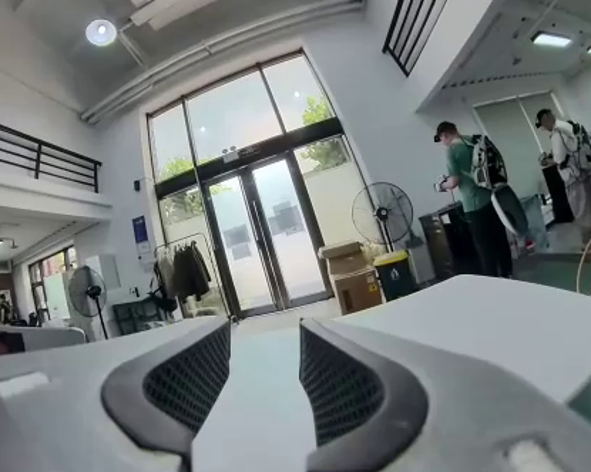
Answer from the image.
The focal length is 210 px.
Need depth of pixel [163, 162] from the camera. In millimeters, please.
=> 3352
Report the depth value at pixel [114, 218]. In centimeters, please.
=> 310.6
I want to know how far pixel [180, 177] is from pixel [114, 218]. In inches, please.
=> 59.4
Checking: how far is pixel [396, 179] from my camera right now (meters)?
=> 2.807
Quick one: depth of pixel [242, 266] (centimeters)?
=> 327.1
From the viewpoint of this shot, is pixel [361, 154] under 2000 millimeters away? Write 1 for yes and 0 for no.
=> 0
